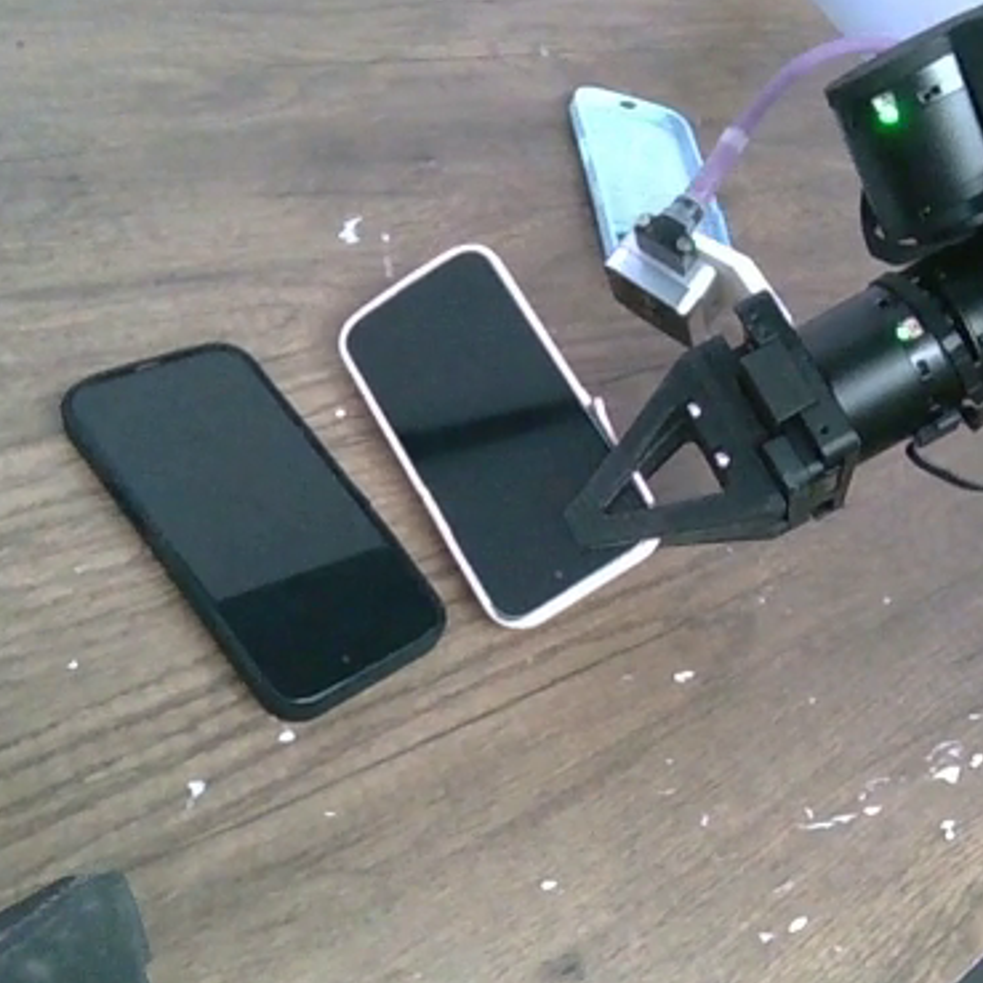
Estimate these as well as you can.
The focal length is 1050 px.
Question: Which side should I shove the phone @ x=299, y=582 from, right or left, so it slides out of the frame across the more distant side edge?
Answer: left

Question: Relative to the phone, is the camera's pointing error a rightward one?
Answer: yes

